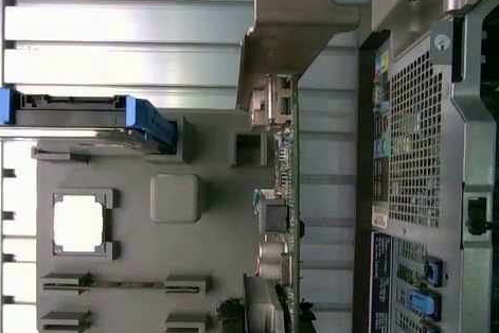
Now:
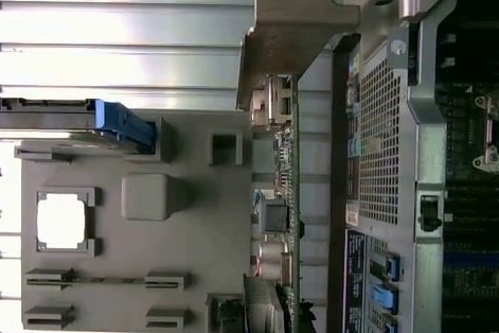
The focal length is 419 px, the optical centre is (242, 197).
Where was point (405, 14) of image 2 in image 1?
[449, 7]
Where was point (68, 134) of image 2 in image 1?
[94, 132]
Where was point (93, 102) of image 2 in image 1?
[123, 99]
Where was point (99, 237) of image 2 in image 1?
[117, 239]
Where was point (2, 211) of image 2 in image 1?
[16, 213]
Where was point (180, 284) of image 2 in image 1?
[201, 289]
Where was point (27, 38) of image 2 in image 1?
[42, 35]
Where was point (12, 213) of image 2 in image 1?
[26, 215]
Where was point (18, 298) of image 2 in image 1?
[33, 303]
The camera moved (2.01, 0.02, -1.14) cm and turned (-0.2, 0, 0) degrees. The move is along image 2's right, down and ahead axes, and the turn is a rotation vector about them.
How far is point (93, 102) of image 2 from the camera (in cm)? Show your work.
In image 1: (123, 99)
Lens distortion: small
Without the rotation = (123, 99) rotated by (0.2, 0, 0) degrees = (123, 97)
Parallax in x = 123 − 93 = 30 px
Pixels from centre = 123 − 242 = -119 px
Depth = (focal length × move right − pixels from centre × move ahead) / parallax = (419 × 2.01 − (-119) × (-1.14)) / 30 = (842.19 − 135.66) / 30 = 706.53 / 30 = 23.6 cm
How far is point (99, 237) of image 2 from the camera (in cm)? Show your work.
In image 1: (117, 239)
Lens distortion: small
Without the rotation = (117, 239) rotated by (0.2, 0, 0) degrees = (117, 238)
Parallax in x = 117 − 99 = 18 px
Pixels from centre = 117 − 242 = -125 px
Depth = (focal length × move right − pixels from centre × move ahead) / parallax = (419 × 2.01 − (-125) × (-1.14)) / 18 = (842.19 − 142.5) / 18 = 699.69 / 18 = 38.9 cm
